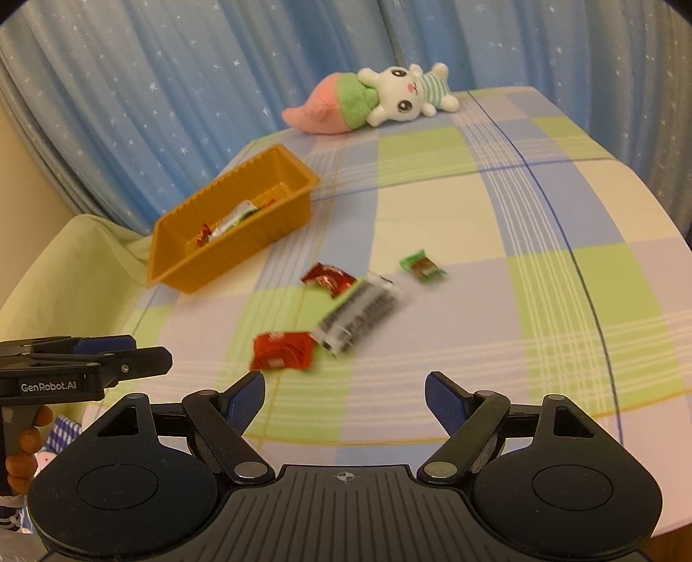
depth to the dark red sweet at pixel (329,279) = 0.338 metres
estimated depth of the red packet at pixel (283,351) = 0.288 metres
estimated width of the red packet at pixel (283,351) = 0.034 metres
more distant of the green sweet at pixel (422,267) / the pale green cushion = The pale green cushion
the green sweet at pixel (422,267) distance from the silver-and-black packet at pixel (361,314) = 0.078 metres
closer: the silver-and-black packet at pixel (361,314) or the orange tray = The silver-and-black packet
